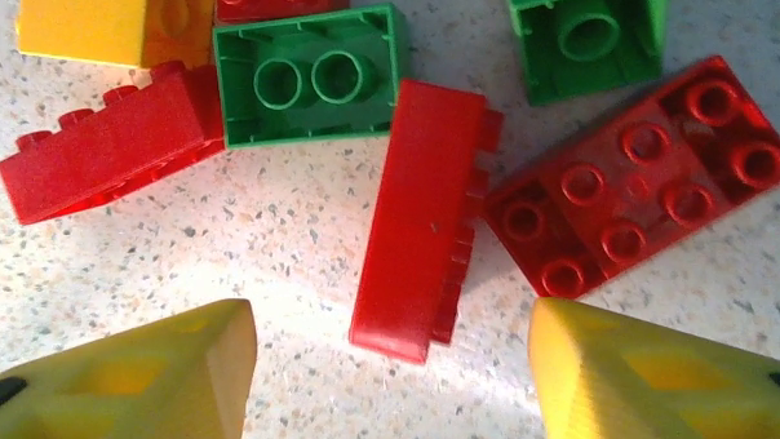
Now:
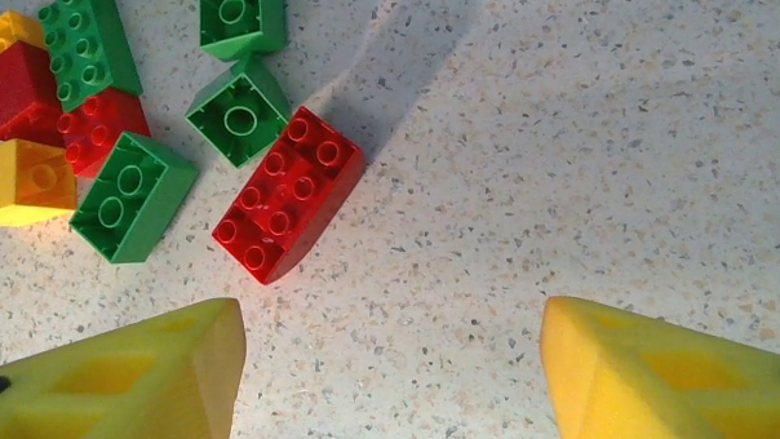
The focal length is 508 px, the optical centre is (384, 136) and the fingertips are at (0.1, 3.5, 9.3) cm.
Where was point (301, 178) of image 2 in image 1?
[688, 187]
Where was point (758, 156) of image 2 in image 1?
out of view
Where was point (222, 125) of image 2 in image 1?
[552, 35]
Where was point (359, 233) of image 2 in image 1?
[688, 262]
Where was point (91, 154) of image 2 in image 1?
out of view
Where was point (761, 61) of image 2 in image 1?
out of view
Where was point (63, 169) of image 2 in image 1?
[198, 4]
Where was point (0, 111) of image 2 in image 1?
out of view
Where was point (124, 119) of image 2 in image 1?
out of view
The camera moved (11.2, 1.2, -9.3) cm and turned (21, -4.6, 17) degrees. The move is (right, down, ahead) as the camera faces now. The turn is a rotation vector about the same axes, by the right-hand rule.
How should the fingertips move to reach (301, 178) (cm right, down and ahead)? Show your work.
Match in image 1: (688, 187)
Lens distortion: small
Without the rotation = (688, 187) rotated by (-21, 4.6, -17) degrees = (805, 281)
Shift in x = 805 − 301 = 504 px
Pixels from centre = 805 − 384 = 421 px
Depth = (focal length × move right − pixels from centre × move ahead) / shift = (508 × 11.2 − 421 × (-9.3)) / 504 = (5689.6 − (-3915.3)) / 504 = 9604.9 / 504 = 19.1 cm
Right of the camera = (x − centre x) × depth / focal length = (301 − 384) × 19.1 / 508 = -3.1 cm
Down from the camera = (y − centre y) × depth / focal length = (178 − 136) × 19.1 / 508 = 1.6 cm
From the fingertips = (right, down, depth) − fingertips = (-3.1, 1.6, 19.1) − (0.1, 3.5, 9.3) = (-3.2, -1.9, 9.8) cm
Is that point where the fingertips would close? no
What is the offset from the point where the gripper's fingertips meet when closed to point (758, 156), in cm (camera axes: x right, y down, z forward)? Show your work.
Match in image 1: out of view, so can't triangulate
Depth by eye ≈ 16.5 cm
Right of the camera ≈ 12.4 cm
Down from the camera ≈ 0.7 cm
From the fingertips = (right, down, depth) − fingertips = (12.4, 0.7, 16.5) − (0.1, 3.5, 9.3) = (12.3, -2.8, 7.2) cm
Is that point where the fingertips would close? no
